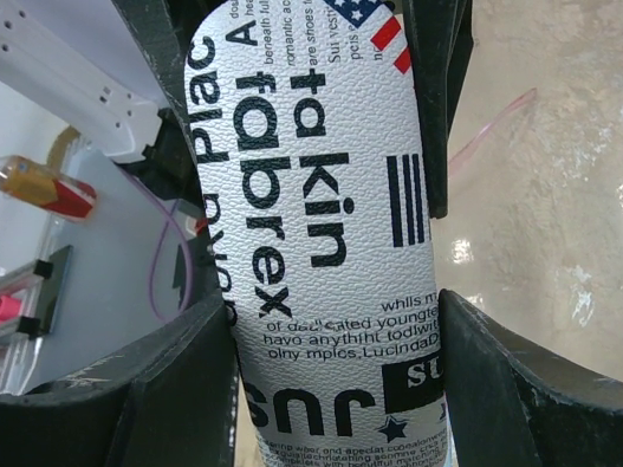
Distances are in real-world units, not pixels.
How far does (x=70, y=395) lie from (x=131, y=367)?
0.064ft

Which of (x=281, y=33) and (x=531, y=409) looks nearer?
(x=531, y=409)

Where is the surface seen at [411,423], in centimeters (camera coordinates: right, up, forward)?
(2.9, -5.6, 13.3)

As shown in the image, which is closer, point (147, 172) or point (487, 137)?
point (487, 137)

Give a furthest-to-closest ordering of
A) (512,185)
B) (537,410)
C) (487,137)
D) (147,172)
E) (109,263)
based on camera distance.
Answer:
(109,263)
(147,172)
(487,137)
(512,185)
(537,410)

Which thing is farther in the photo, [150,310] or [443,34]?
[150,310]

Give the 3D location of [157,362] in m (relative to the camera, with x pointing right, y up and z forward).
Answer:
(-0.029, -0.024, 0.089)

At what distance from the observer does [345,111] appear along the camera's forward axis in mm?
110

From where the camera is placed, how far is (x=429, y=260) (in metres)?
0.12

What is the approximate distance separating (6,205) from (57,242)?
695 millimetres

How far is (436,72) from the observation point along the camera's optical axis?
122mm

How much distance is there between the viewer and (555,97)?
397mm

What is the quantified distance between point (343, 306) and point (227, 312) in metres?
0.03

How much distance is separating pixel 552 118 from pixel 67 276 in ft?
2.62

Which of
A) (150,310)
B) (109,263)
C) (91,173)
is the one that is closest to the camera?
(150,310)

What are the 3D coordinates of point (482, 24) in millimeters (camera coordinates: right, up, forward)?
(181, 221, 480)

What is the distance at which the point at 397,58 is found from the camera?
0.11 metres

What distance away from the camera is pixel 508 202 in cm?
38.7

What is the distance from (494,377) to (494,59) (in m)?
0.44

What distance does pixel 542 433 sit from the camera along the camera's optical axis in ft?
0.23

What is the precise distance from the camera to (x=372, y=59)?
11.0 centimetres

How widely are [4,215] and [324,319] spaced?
1.60 metres

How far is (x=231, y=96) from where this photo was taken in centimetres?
11.5
